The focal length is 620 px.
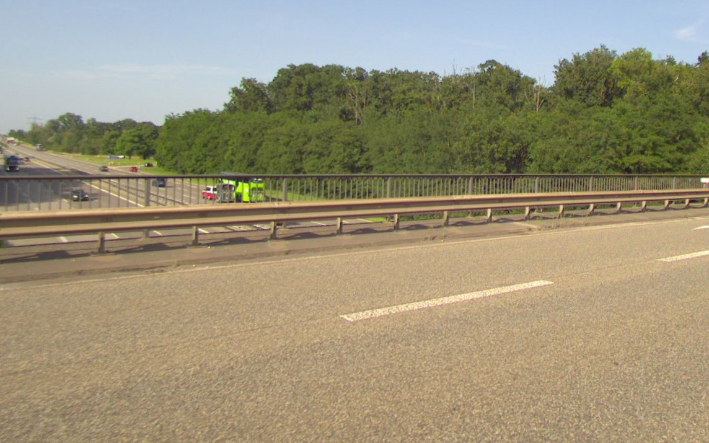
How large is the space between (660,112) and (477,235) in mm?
50956

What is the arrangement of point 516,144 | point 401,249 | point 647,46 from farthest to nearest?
point 647,46 > point 516,144 > point 401,249

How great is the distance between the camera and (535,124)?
65515mm

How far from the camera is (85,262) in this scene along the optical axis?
339 inches

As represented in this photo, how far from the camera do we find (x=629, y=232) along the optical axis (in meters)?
12.6

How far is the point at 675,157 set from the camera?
52367 mm

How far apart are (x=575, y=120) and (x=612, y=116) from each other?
3.46 metres

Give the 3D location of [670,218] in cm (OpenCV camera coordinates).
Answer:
(852, -4, 1587)

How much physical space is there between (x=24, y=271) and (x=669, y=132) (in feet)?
186

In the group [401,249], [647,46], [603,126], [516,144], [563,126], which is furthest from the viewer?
[647,46]

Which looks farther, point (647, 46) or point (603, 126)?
point (647, 46)

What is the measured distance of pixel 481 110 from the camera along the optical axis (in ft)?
223

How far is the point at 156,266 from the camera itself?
875 cm

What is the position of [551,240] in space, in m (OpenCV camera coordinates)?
(3.74, 0.34, 11.41)

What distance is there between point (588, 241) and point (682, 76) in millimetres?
73668

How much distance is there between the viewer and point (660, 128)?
54.2m

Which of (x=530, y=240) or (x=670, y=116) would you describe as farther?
(x=670, y=116)

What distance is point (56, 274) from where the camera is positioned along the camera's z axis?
8152mm

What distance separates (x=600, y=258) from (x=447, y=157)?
201 feet

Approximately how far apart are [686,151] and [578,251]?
2081 inches

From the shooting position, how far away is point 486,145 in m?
62.6

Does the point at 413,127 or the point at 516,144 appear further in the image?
the point at 413,127

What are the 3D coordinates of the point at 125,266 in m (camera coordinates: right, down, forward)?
(-2.97, 0.55, 8.59)
